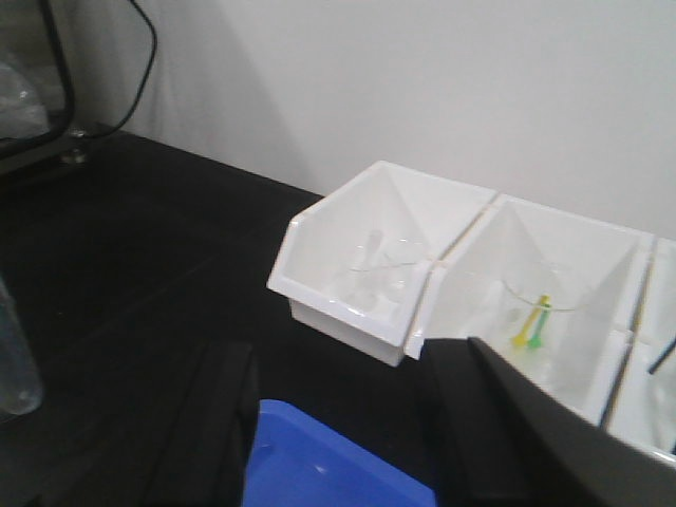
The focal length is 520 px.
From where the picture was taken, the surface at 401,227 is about 68 cm away.
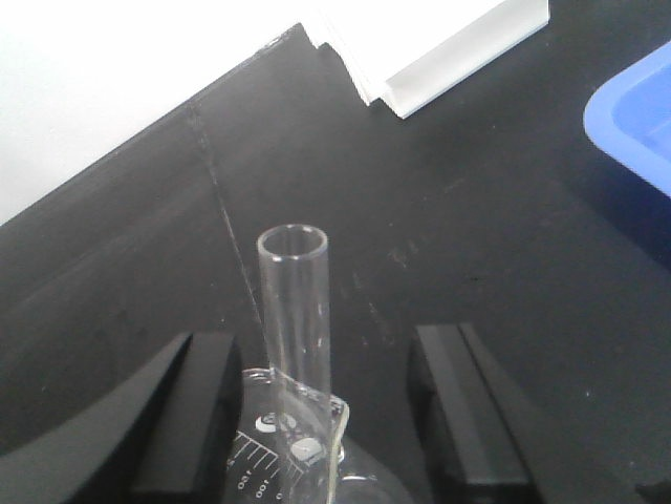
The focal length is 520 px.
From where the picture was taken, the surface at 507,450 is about 7 cm away.
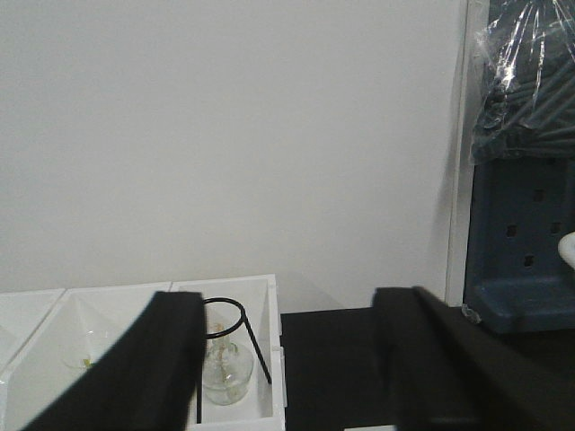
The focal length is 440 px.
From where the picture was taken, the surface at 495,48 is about 59 cm away.
